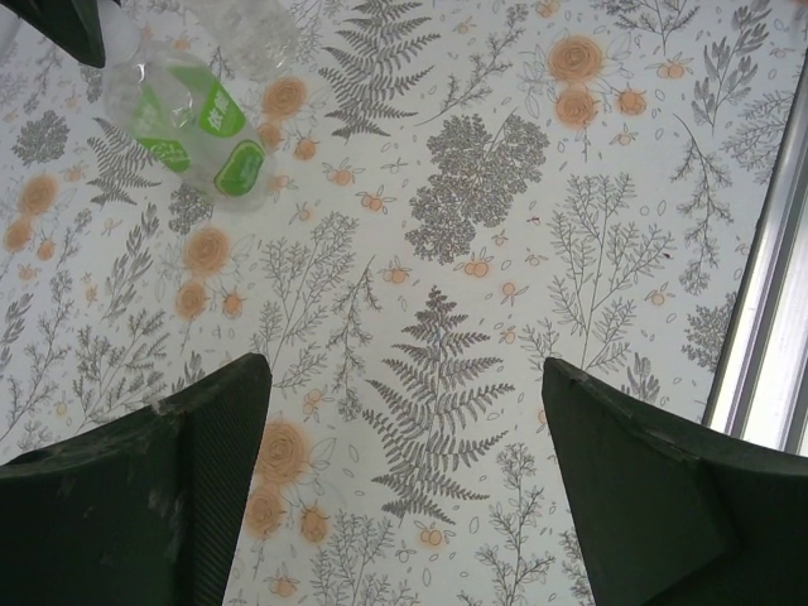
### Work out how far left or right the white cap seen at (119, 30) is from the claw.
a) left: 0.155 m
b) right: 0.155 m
a) left: 0.155 m

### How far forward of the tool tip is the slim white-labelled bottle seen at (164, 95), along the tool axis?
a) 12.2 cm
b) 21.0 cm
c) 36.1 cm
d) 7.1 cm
b) 21.0 cm

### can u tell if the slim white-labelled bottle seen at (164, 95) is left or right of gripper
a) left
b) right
a) left

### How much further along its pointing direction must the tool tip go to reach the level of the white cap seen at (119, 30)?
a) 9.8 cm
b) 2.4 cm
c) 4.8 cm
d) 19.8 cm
d) 19.8 cm

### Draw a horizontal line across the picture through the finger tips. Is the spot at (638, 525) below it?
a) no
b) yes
b) yes

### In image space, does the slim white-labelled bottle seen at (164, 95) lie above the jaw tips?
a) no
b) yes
b) yes

